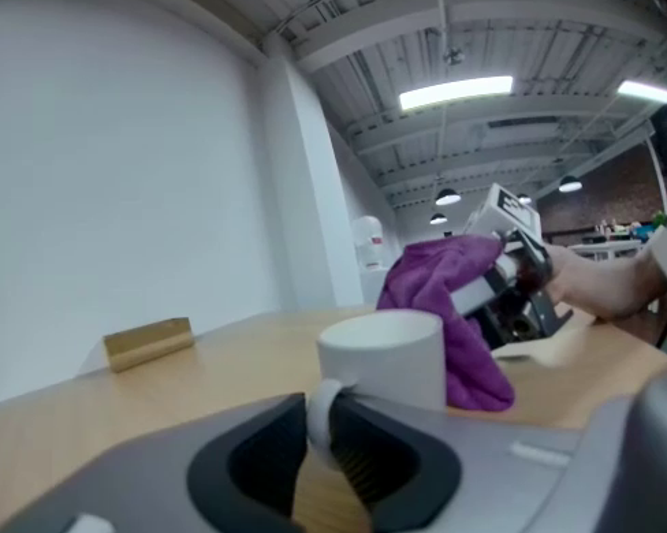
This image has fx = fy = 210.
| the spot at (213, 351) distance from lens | 39.2 centimeters |
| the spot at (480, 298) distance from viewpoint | 13.9 centimeters |
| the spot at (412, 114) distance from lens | 267.6 centimeters |
